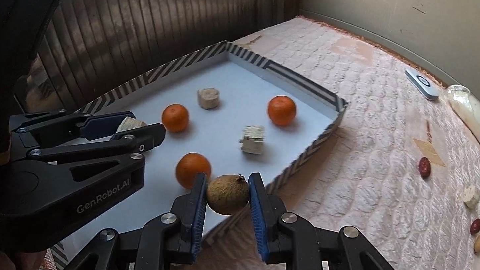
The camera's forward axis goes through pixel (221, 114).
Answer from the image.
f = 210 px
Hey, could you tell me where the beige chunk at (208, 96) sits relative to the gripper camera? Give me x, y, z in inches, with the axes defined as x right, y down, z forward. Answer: [-0.7, -1.5, 9.9]
